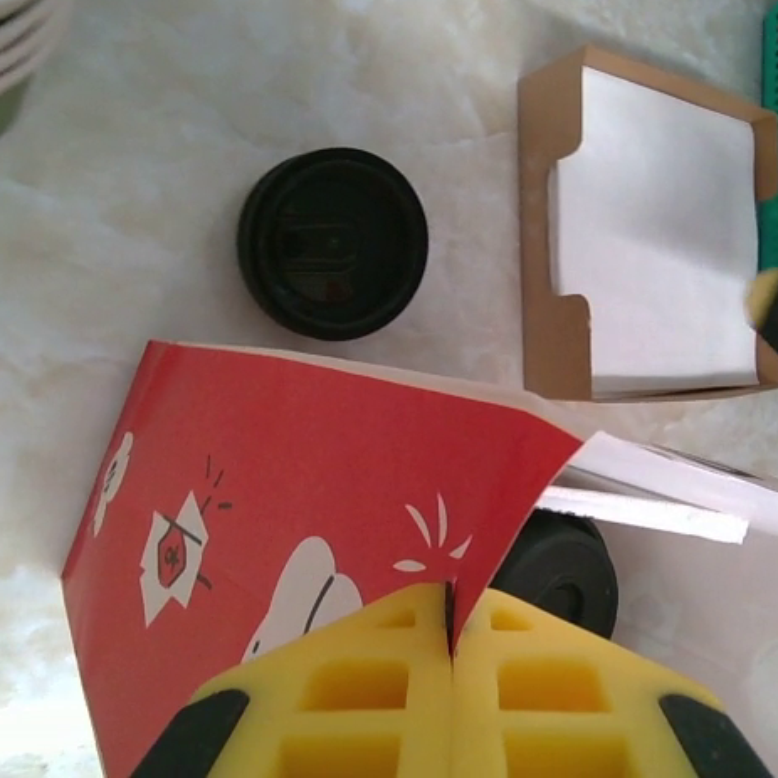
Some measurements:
the takeout coffee depth from viewpoint (millimeters) ... 322
the takeout coffee width, estimated (millimeters) ... 93
